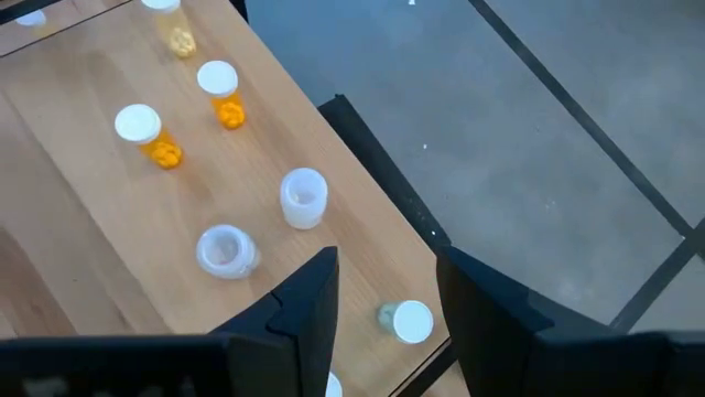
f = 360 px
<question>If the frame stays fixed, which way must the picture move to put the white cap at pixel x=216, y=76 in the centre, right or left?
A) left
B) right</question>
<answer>B)</answer>
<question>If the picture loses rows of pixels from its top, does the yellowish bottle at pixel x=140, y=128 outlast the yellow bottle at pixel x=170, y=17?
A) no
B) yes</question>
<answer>B)</answer>
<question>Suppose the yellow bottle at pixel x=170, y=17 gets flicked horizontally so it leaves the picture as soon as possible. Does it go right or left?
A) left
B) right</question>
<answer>A)</answer>
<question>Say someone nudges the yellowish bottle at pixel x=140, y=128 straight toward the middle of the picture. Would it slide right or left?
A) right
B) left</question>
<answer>A)</answer>
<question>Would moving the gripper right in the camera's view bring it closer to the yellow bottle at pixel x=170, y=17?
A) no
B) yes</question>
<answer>A)</answer>
